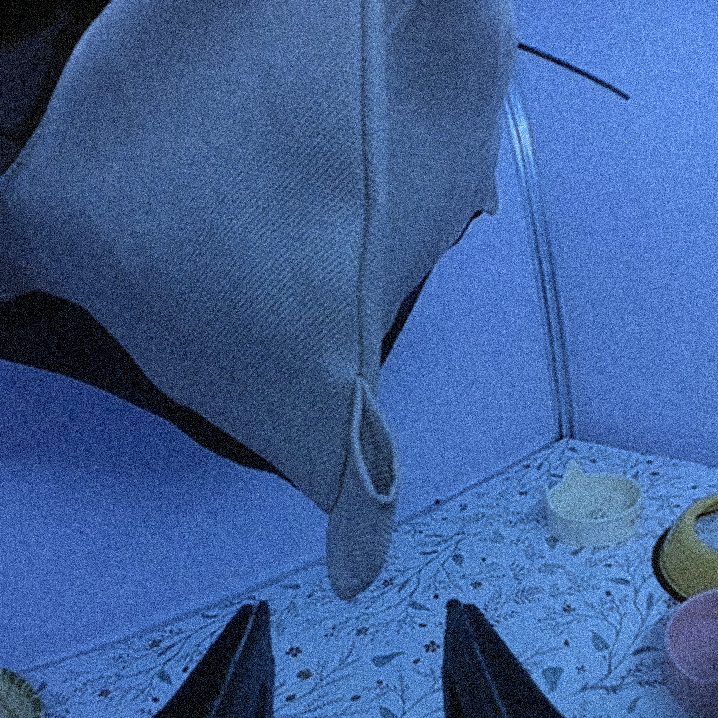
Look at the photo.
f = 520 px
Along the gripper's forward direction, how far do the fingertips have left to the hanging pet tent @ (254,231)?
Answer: 2.4 centimetres
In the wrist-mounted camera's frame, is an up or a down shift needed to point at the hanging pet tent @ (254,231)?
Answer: Up
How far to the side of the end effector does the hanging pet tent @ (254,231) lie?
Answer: Left: 1.8 centimetres
